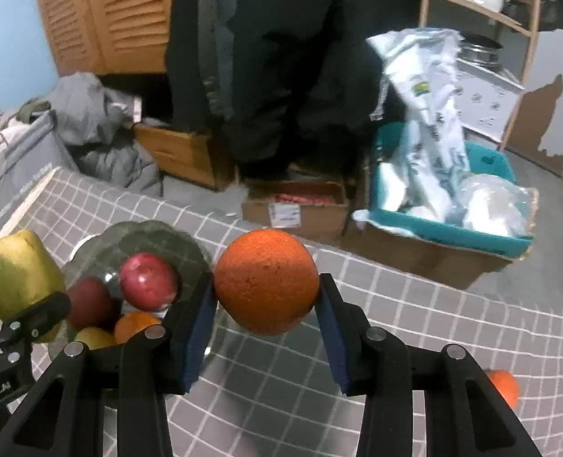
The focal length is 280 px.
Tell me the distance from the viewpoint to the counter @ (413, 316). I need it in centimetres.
30.0 cm
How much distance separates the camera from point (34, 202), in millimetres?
401 mm
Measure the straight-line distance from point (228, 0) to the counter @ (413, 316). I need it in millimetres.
558 mm
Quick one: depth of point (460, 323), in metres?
0.285 m
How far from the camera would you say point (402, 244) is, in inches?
18.5 in
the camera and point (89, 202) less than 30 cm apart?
no
